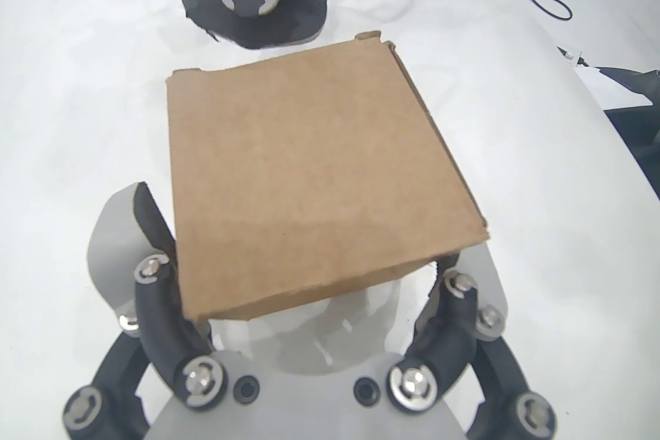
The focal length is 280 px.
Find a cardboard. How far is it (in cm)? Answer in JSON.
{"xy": [318, 179], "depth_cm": 8.4}
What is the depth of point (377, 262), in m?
0.07
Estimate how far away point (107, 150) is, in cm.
17.8
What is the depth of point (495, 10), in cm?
24.3
